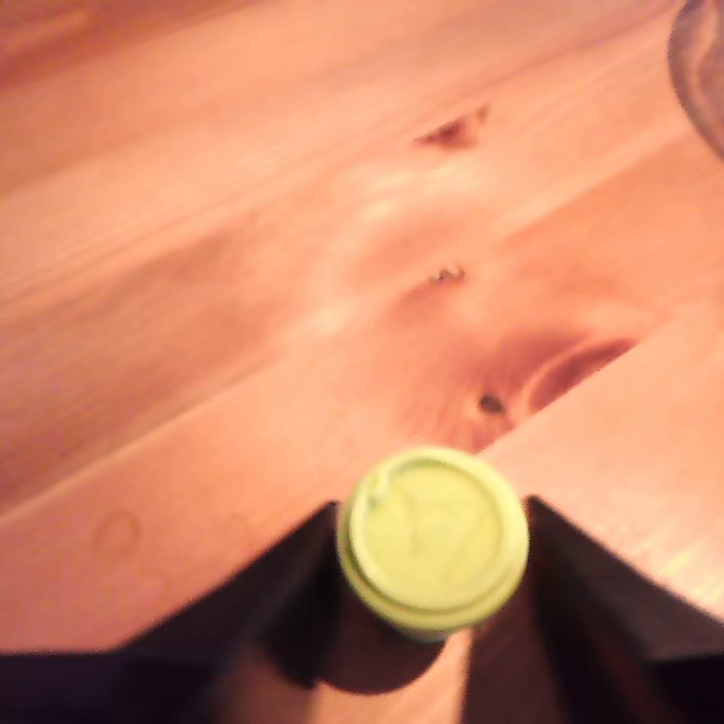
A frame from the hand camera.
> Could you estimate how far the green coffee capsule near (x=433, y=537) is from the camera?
4.2in, roughly.
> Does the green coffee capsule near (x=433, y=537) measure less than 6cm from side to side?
yes
